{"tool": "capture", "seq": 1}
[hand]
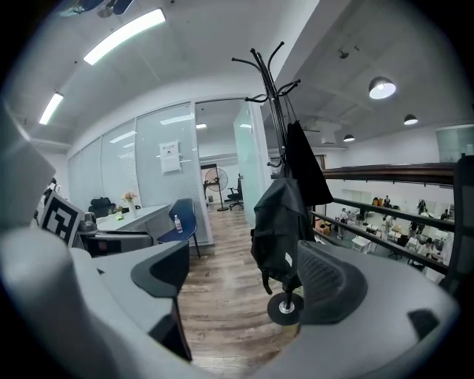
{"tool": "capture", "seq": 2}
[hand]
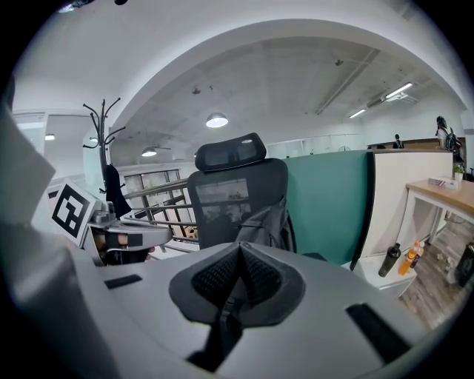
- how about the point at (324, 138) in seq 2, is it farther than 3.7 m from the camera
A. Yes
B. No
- A
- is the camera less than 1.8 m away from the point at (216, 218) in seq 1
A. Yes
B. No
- B
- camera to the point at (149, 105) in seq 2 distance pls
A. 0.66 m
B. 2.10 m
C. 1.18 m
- B
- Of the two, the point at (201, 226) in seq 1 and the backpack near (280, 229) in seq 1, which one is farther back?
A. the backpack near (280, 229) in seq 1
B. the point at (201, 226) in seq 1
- B
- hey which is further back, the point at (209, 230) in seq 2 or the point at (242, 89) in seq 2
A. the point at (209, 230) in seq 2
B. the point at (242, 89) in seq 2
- B
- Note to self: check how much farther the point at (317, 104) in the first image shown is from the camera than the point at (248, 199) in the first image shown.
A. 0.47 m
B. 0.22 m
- A
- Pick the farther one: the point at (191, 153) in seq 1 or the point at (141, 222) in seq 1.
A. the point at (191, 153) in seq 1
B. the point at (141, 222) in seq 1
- A
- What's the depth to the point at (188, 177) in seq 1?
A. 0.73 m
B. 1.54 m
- B
